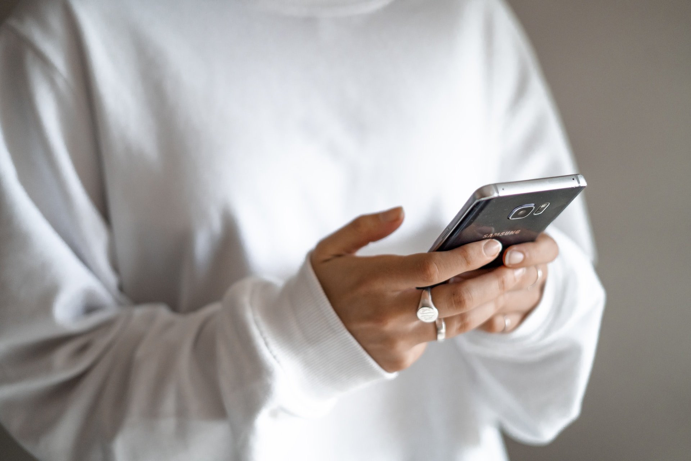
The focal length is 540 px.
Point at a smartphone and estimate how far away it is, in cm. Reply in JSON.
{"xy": [509, 213], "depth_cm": 35.5}
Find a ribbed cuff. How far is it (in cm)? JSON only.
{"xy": [315, 341], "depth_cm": 41.9}
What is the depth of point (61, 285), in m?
0.432
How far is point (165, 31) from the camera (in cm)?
48.0
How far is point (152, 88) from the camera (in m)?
0.482
